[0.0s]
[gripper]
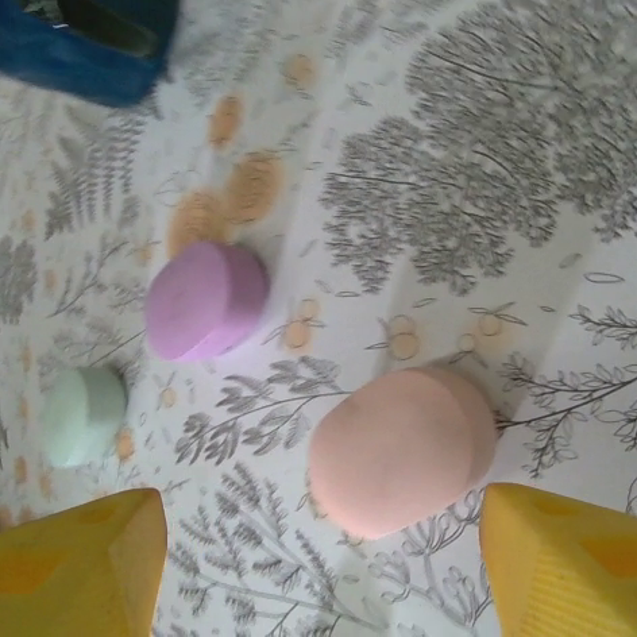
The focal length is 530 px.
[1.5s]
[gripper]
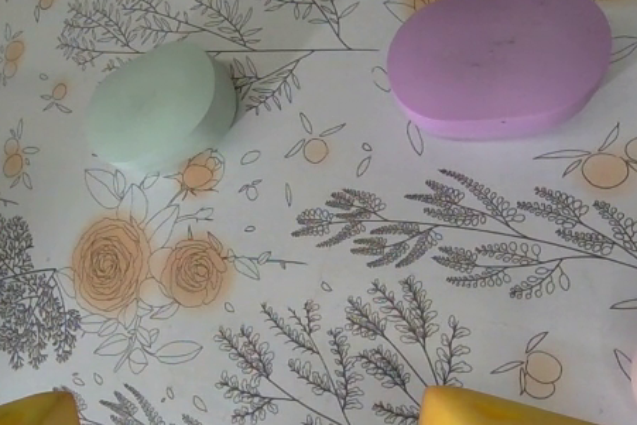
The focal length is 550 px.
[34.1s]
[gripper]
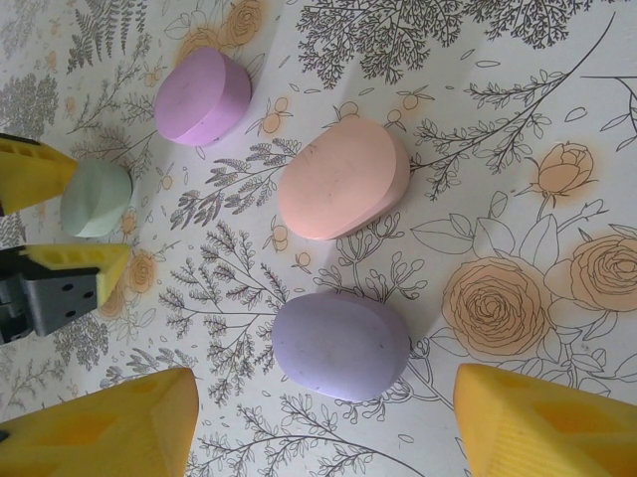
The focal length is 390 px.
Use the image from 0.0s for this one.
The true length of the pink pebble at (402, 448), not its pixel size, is 0.06 m.
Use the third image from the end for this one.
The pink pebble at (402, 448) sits 0.14 m from the camera.
